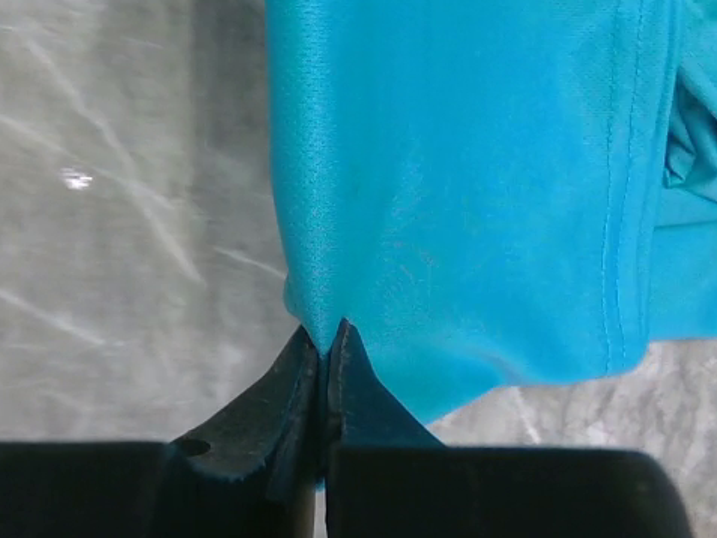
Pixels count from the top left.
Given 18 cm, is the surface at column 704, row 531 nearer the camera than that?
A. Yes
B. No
B
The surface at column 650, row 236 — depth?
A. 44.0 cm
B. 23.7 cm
B
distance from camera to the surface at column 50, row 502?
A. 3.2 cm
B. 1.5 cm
A
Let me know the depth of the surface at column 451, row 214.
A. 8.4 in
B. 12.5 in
A
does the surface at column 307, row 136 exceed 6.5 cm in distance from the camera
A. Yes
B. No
A
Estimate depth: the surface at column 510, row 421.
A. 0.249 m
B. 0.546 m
A
